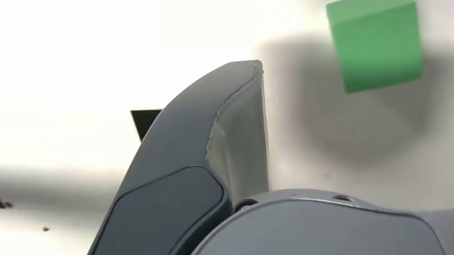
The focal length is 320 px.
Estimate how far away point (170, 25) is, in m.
0.21
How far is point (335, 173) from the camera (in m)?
0.25
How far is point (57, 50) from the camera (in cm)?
22.4
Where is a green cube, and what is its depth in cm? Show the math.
Pixel: (374, 31)
Edges: (336, 49), (418, 29)
Apparent size = √((418 - 336)² + (49 - 29)²) = 84 px
True size ≈ 3.9 cm
Depth = focal length · true size / apparent size = 320 · 3.9 / 84 = 14.9 cm
